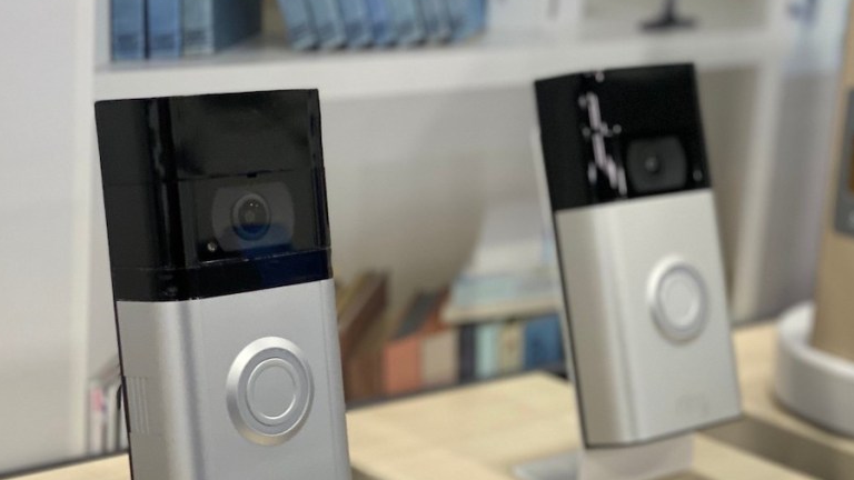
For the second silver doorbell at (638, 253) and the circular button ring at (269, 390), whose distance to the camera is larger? The second silver doorbell.
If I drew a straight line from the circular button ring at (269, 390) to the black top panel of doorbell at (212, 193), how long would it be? 0.057 metres.
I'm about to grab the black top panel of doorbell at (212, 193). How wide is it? 0.060 metres.
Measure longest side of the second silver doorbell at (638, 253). 0.119 metres.
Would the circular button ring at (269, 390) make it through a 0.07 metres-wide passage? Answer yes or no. Yes.
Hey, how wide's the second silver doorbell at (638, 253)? 0.052 metres.
